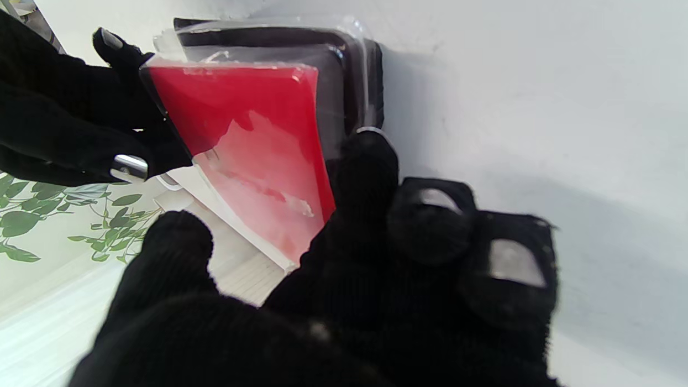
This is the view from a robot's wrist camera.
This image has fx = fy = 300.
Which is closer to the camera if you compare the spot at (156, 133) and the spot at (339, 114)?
The spot at (339, 114) is nearer the lens.
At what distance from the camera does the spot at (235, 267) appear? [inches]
23.4 inches, roughly.
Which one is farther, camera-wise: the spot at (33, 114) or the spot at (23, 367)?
I think the spot at (23, 367).
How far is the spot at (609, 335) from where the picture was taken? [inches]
Looks like 6.1 inches.
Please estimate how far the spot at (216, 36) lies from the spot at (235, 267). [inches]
Close to 20.1 inches.
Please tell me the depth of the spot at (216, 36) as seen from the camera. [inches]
The spot at (216, 36) sits about 6.5 inches away.
